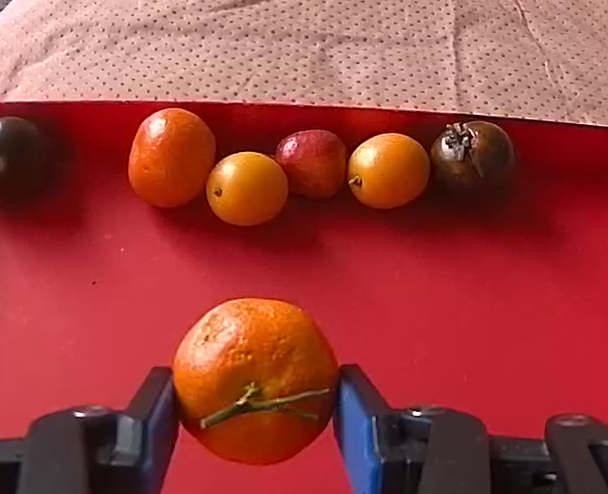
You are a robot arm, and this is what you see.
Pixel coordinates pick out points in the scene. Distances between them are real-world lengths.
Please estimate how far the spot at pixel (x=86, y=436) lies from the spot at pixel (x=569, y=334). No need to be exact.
Approximately 9 inches.
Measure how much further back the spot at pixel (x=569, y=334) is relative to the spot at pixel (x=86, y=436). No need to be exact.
Approximately 6 inches.
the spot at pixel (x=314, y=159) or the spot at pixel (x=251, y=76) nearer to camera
The spot at pixel (x=314, y=159).
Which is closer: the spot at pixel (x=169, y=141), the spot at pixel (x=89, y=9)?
The spot at pixel (x=169, y=141).
